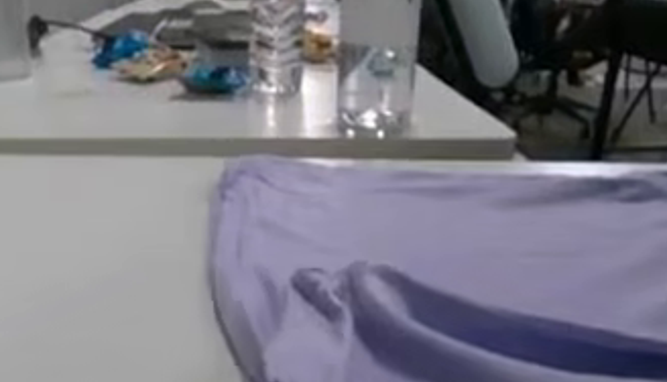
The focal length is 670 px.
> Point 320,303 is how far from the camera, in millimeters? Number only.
270
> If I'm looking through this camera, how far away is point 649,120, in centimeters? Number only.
394.4
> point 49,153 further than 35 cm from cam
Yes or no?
yes
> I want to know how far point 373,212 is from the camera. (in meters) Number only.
0.415
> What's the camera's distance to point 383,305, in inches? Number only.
10.7
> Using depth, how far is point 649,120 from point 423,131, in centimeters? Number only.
375.2
